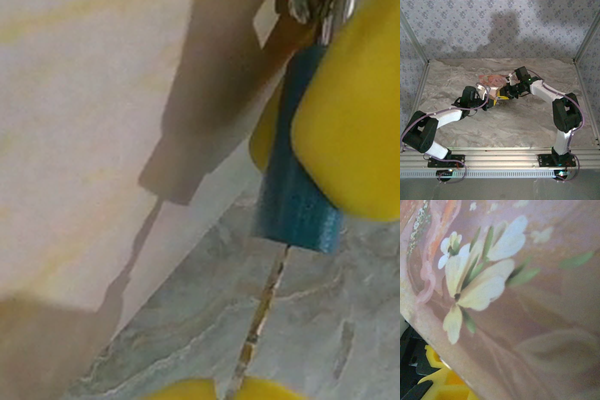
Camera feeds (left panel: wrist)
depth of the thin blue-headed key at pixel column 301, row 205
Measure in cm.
About 8.2 cm.

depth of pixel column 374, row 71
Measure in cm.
About 7.1 cm.

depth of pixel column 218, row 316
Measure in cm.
About 23.5 cm.

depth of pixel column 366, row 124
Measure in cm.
About 7.4 cm.

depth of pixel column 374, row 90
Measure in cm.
About 7.2 cm.

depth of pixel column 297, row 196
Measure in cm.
About 8.2 cm.

